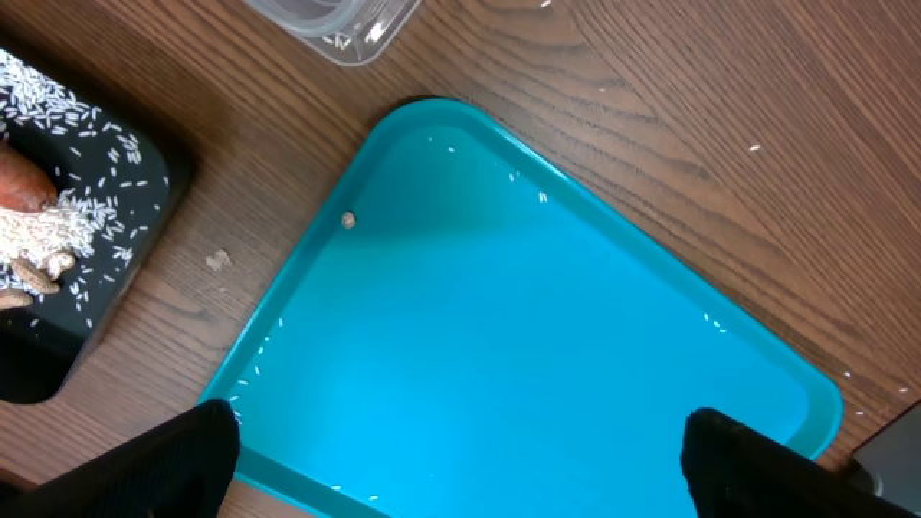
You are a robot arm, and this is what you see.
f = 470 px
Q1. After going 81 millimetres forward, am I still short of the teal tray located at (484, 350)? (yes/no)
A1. Yes

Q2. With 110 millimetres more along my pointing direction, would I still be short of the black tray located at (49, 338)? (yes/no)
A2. Yes

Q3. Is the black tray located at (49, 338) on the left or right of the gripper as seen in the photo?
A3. Left

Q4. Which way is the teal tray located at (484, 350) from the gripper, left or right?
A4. Right

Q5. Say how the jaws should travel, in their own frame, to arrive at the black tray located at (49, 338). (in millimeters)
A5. 267 millimetres left, 105 millimetres down and 175 millimetres forward

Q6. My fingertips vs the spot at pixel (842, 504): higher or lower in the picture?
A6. Higher

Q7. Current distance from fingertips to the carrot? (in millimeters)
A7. 297 millimetres

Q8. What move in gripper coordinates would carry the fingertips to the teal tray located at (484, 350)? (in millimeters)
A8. 16 millimetres right, 128 millimetres down and 195 millimetres forward

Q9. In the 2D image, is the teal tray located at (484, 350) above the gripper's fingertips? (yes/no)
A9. Yes

